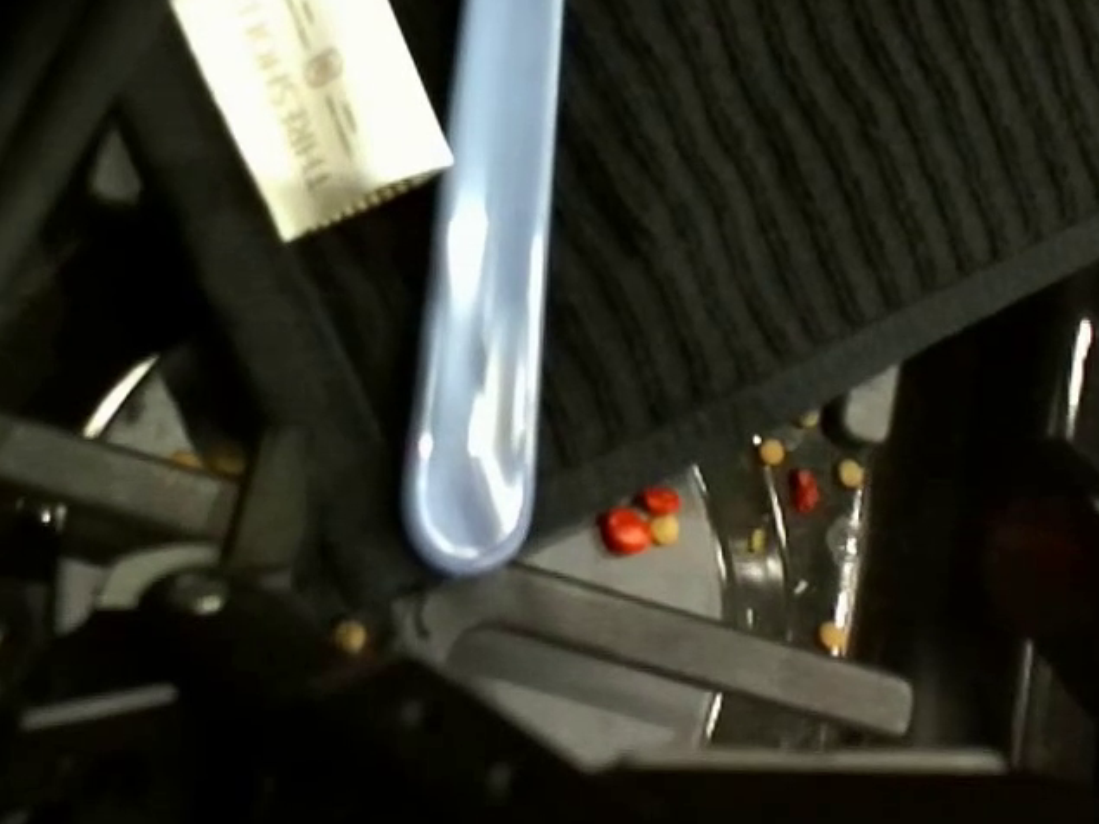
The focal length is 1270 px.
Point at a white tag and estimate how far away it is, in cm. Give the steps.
Position in the image: (310, 80)
Edge pixels: (220, 118), (402, 36)
Size in pixels = sqrt((402 - 220)**2 + (118 - 36)**2) = 200 px
Physical size ~ 2.9 cm
Distance = focal length * physical size / size in pixels = 1270 * 2.9 / 200 = 18.4 cm
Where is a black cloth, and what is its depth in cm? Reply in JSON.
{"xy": [964, 68], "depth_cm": 20.6}
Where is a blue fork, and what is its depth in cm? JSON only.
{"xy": [507, 122], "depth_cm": 18.5}
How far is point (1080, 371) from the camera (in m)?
0.238
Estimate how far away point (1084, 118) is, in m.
0.212
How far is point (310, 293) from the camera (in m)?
0.181
